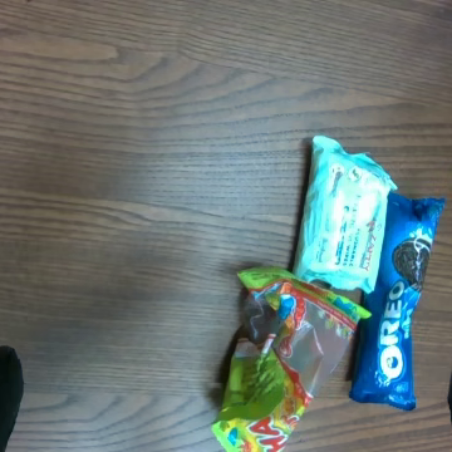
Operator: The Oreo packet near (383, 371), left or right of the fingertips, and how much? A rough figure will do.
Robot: Right: 5 in
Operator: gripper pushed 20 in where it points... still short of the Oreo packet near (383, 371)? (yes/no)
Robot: No
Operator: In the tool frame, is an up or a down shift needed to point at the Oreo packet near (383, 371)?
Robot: Down
